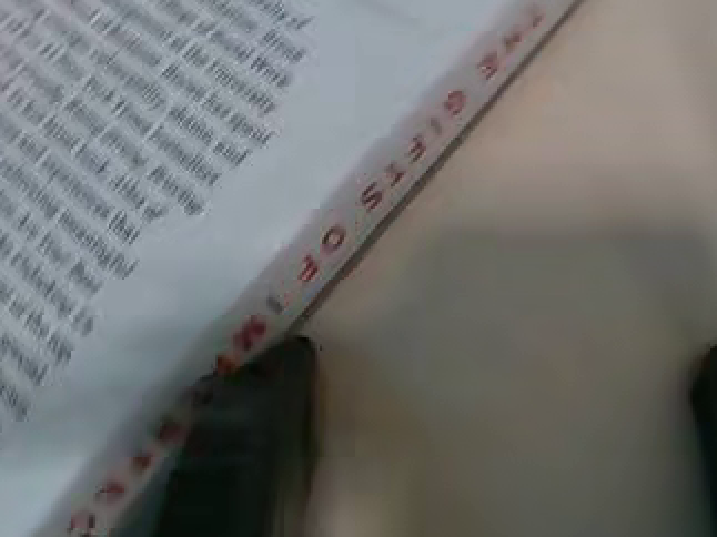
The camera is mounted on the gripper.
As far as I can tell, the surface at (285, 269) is 3.9 inches from the camera.
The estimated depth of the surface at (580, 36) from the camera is 4.5 inches.
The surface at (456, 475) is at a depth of 4.0 inches.
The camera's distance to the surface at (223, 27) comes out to 4.4 inches.
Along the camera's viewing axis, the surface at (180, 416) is 3.8 inches out.
